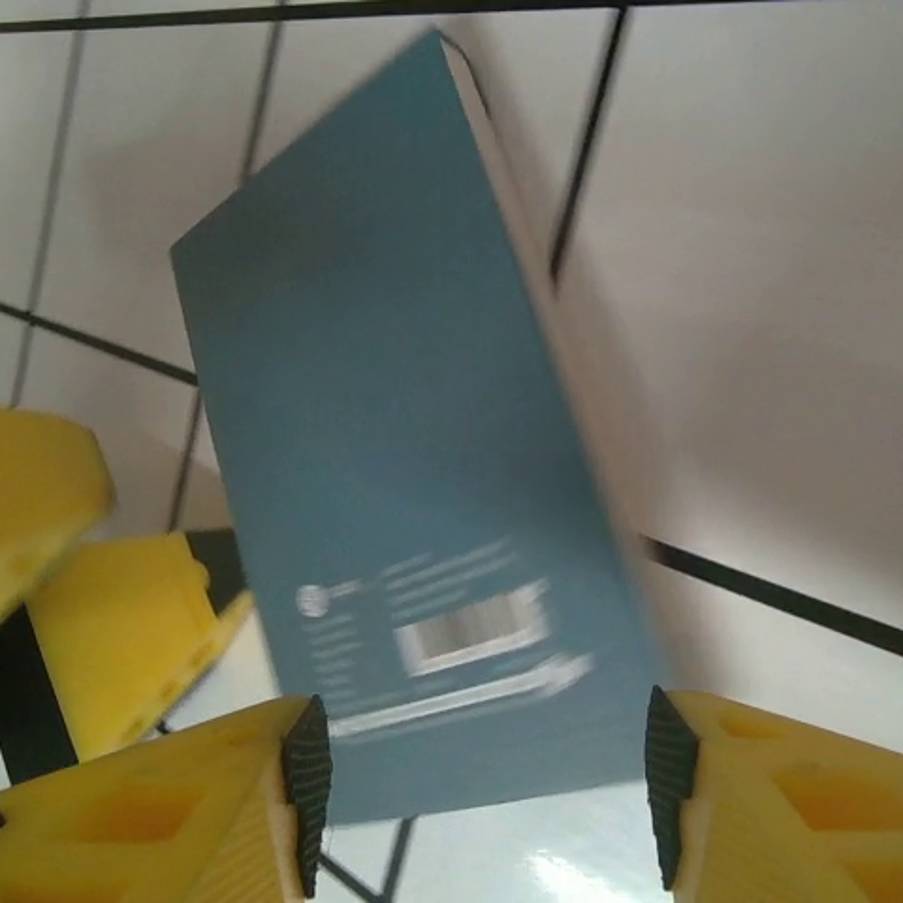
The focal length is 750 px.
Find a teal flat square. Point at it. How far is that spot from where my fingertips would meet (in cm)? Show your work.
Where the fingertips would meet: pixel (486, 733), depth ≈ 9.3 cm
Teal flat square: pixel (412, 527), depth ≈ 14.8 cm
Forward = object depth - fingertip depth = 14.8 - 9.3 = 5.5 cm
Right of the fingertips ≈ -1.3 cm
Down from the fingertips ≈ -2.1 cm
Straight-line distance = √(forward² + right² + down²) = √(5.5² + (-1.3)² + (-2.1)²) = 6.0 cm
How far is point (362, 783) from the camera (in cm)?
15.4
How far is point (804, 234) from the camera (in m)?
0.124
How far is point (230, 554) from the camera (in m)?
0.184
